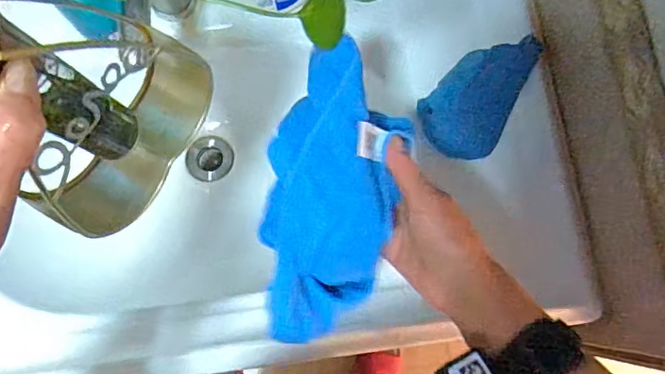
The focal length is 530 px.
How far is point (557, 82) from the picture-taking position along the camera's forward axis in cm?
56.7

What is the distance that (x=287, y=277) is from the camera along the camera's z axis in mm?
420

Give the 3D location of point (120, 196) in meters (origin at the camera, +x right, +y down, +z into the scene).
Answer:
(-0.150, 0.007, 0.379)

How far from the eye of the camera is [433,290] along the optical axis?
1.309 ft

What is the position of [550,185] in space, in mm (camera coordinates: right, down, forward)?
(230, -1, 564)

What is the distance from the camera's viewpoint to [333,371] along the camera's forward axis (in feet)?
4.016

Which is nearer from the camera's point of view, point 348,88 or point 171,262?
point 348,88

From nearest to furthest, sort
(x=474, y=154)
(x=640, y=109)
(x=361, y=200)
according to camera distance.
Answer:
(x=361, y=200), (x=640, y=109), (x=474, y=154)

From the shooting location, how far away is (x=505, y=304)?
370 millimetres

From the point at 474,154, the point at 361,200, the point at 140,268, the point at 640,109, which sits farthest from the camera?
the point at 140,268

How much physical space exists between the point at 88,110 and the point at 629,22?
0.423m

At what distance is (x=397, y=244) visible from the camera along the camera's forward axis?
1.422 feet

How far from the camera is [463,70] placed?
577 millimetres

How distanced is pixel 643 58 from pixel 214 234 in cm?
52.4

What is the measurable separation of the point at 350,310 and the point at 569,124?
0.310m

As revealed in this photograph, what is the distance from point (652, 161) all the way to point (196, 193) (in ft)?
1.733

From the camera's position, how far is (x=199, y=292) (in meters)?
0.688

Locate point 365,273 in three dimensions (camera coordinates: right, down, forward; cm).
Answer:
(2.6, 6.8, 42.2)

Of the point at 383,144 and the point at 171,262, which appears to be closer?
the point at 383,144

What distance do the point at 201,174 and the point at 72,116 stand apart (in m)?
0.456

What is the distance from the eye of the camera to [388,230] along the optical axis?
401 millimetres

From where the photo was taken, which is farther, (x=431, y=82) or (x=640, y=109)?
(x=431, y=82)

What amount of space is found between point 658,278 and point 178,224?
0.544 m
